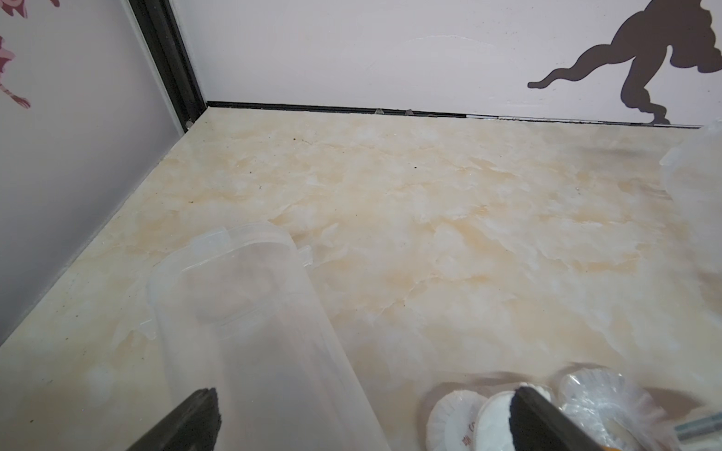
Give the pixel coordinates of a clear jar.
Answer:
(259,350)

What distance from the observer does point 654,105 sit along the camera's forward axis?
0.408m

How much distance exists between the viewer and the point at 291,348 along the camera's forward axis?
0.630ft

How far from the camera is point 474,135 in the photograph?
368 millimetres

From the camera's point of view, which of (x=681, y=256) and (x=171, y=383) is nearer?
(x=171, y=383)

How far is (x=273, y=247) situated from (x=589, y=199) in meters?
0.292

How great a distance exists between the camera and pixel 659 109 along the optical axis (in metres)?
0.410

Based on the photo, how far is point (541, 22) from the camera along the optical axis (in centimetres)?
36.4

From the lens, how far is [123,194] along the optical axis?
0.336 metres

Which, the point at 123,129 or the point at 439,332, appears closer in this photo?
the point at 439,332

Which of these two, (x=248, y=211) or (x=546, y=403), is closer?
(x=546, y=403)

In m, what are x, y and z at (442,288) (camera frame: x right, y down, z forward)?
(0.059, 0.043, 0.224)

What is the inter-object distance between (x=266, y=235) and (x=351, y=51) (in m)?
0.262

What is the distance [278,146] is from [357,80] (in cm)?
14.9

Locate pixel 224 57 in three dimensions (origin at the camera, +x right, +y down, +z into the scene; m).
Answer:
(-0.179, -0.205, 0.409)

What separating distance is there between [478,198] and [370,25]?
0.784ft

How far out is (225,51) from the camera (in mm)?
405

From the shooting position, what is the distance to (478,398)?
172 mm
